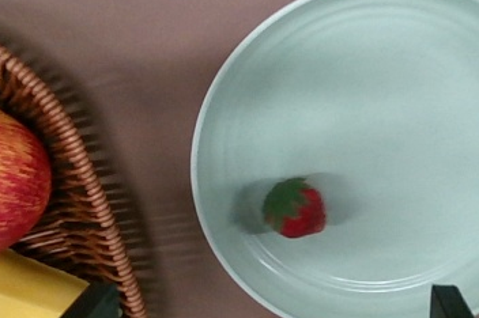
Comparing the red strawberry seen at x=294, y=212 with the pale green plate seen at x=396, y=90, the object farther away from the gripper's fingertips is the pale green plate.
If the red strawberry seen at x=294, y=212 were picked up and set down at the banana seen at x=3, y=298, it would have traveled across the image to the left.
Considering only the image's vertical axis, the way the pale green plate seen at x=396, y=90 lies from the banana is up.
